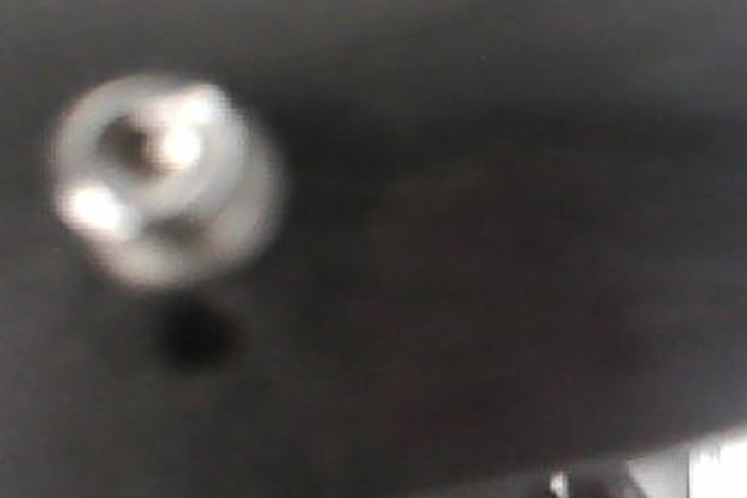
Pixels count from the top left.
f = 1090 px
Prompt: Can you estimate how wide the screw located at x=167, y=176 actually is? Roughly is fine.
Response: 25 millimeters

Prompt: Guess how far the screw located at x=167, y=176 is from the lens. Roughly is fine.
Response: Estimated at 136 millimeters.

